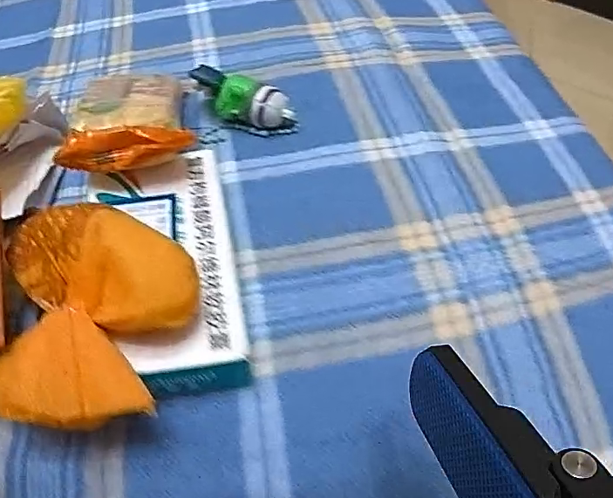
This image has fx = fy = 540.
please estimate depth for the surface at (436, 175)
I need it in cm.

Somewhere near 22 cm.

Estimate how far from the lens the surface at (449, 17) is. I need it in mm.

The surface at (449, 17) sits about 302 mm away.

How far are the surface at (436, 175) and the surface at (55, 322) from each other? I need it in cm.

Close to 16 cm.

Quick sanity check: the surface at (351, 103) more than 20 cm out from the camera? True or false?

true

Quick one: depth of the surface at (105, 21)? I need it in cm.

Looks like 30 cm.

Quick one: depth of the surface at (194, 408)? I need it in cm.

The camera is 16 cm from the surface at (194, 408).

